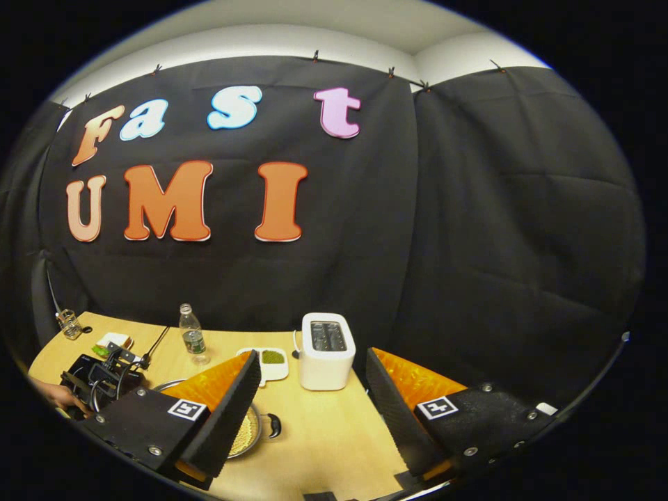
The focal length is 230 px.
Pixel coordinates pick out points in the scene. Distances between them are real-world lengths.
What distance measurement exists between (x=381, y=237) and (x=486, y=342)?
55.7 cm

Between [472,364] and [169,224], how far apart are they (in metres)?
1.124

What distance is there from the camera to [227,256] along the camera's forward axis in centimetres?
66.0

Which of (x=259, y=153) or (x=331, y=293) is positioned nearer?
(x=259, y=153)

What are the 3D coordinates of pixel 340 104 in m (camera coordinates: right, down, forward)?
(0.041, -0.602, 0.641)

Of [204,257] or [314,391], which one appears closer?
[314,391]

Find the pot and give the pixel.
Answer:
(247,431)

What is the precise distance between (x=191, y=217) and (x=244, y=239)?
0.654 ft

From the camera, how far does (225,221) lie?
2.077 feet

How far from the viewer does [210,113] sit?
52.5 centimetres

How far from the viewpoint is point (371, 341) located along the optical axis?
87.2cm

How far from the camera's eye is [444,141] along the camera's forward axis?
0.695 meters

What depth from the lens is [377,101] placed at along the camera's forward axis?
0.682 metres

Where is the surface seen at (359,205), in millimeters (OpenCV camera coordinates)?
(89, -174, 745)

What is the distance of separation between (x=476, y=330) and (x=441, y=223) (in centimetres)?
44.4

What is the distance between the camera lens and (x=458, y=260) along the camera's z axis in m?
0.674

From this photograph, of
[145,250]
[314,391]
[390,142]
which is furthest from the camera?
[390,142]

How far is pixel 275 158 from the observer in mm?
634
